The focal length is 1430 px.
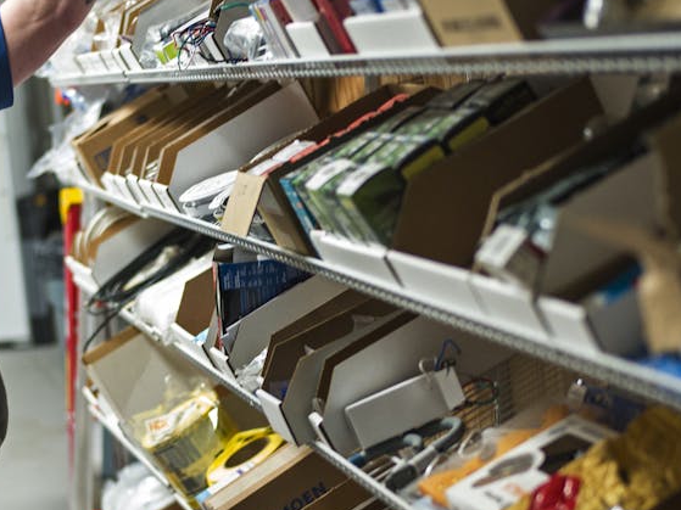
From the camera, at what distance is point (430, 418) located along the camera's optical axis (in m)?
2.36

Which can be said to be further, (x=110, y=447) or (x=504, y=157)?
(x=110, y=447)

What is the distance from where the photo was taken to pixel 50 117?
9970 millimetres

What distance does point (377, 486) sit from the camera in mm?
2139

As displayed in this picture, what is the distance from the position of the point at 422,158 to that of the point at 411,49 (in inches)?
9.2

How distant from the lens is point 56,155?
4.59 metres

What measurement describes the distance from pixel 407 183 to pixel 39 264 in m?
7.42

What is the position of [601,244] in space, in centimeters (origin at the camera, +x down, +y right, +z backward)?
(-1, 27, -150)

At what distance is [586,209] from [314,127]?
1.23 m

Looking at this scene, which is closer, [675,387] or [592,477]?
[675,387]

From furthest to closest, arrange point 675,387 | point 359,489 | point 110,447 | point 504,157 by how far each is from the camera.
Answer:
point 110,447
point 359,489
point 504,157
point 675,387

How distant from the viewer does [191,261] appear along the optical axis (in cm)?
366

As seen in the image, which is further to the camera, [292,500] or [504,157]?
[292,500]

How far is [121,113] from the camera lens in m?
3.99

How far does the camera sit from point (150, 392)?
11.9ft

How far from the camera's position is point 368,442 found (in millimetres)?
2325

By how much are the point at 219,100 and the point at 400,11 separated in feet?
5.58

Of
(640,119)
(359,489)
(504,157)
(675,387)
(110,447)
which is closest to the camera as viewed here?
(675,387)

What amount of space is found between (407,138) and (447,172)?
0.21m

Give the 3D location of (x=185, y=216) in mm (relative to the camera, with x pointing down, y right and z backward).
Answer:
(-80, -320, -2952)

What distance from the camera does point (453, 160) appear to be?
6.11ft

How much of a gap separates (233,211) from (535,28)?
1044mm

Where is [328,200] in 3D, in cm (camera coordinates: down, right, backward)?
(-8, -2, -205)
